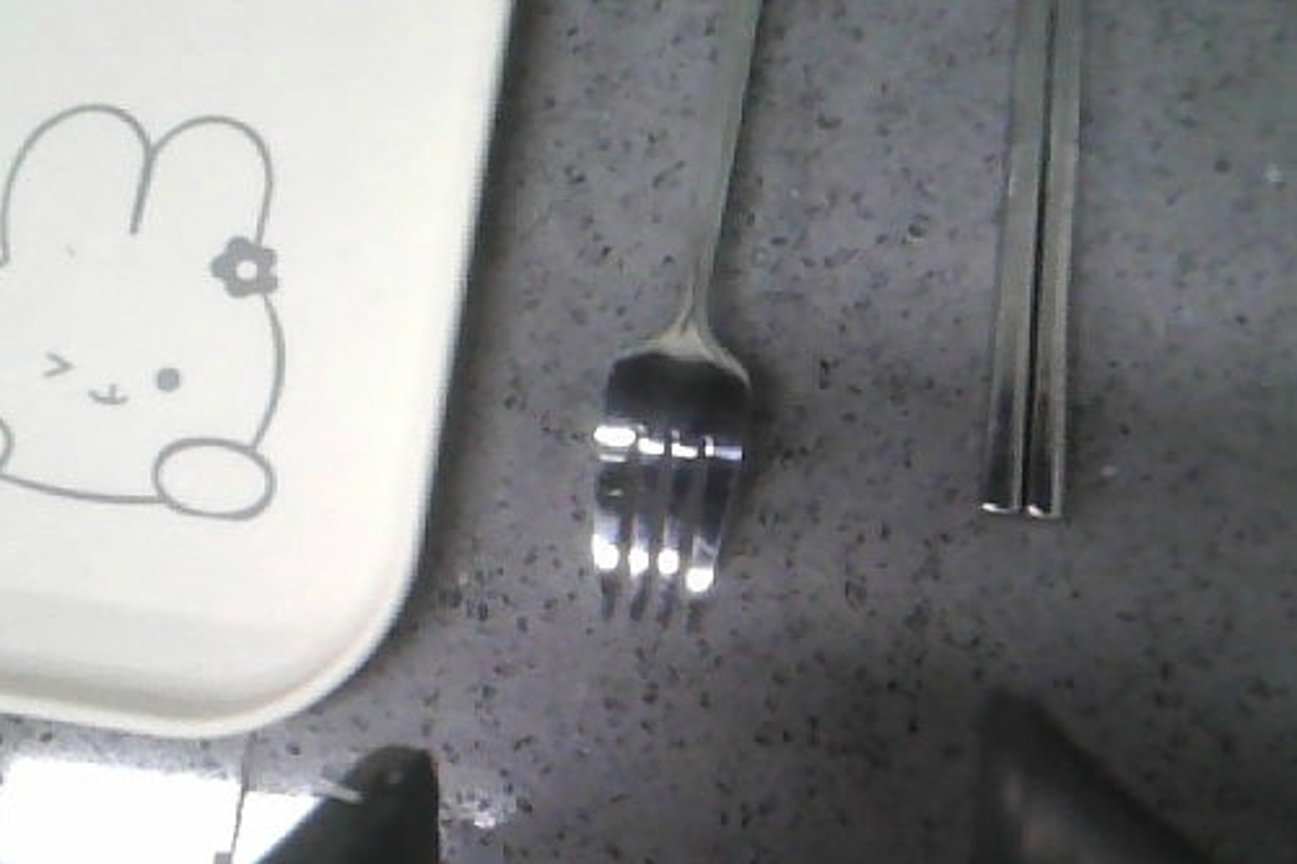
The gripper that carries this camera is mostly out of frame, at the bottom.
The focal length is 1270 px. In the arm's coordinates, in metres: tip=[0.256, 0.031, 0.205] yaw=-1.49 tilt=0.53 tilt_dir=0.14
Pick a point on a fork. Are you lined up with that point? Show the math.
Fork: at (667, 437)
Going straight down, the gripper lands at: (742, 776)
Offset right in the picture ≈ -0.010 m
Offset up in the picture ≈ 0.057 m
Picture right, in the arm's axes = (cos(yaw), sin(yaw)) = (cos(-1.49), sin(-1.49)) = (0.081, -0.997)
Picture up, in the arm's axes = (-sin(yaw), cos(yaw)) = (0.997, 0.081)
Move = offset right × picture right + offset up × picture up = -0.010 × (0.081, -0.997) + 0.057 × (0.997, 0.081) = (0.056, 0.015) m
New position = tip + move = (0.256, 0.031) + (0.056, 0.015) = (0.312, 0.046) m
Length of the move = √(0.056² + 0.015²) = 0.058 m
Lined up (within 0.02 m)? 0.058 ≥ 0.02, so no
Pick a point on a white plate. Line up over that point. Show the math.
White plate: at (195, 112)
Going straight down, the gripper lands at: (742, 776)
Offset right in the picture ≈ -0.095 m
Offset up in the picture ≈ 0.119 m
Picture right, in the arm's axes = (cos(yaw), sin(yaw)) = (cos(-1.49), sin(-1.49)) = (0.081, -0.997)
Picture up, in the arm's axes = (-sin(yaw), cos(yaw)) = (0.997, 0.081)
Move = offset right × picture right + offset up × picture up = -0.095 × (0.081, -0.997) + 0.119 × (0.997, 0.081) = (0.111, 0.104) m
New position = tip + move = (0.256, 0.031) + (0.111, 0.104) = (0.367, 0.135) m
Length of the move = √(0.111² + 0.104²) = 0.152 m
Lined up already (within 0.02 m)? 0.152 ≥ 0.02, so no
